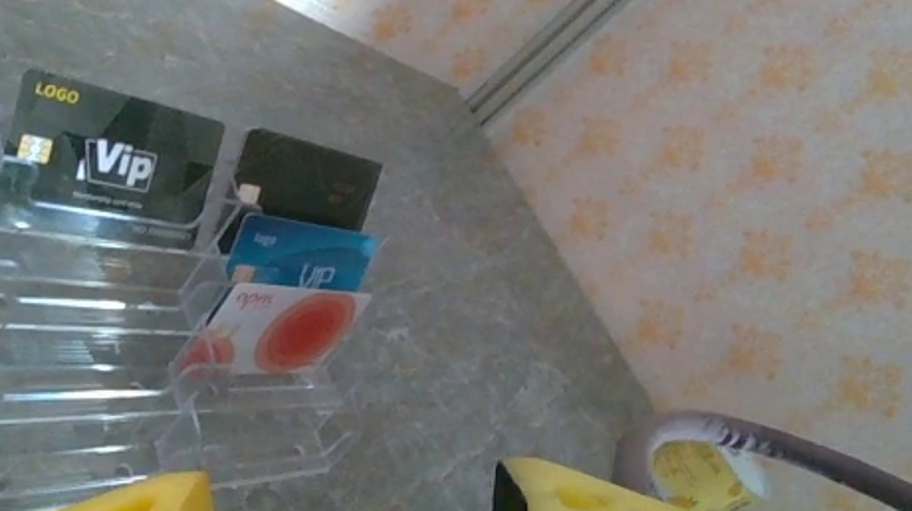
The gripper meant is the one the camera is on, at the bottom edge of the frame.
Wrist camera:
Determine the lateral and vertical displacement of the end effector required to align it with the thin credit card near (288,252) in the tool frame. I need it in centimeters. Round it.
3 left, then 9 down
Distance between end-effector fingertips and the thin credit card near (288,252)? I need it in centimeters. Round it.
25
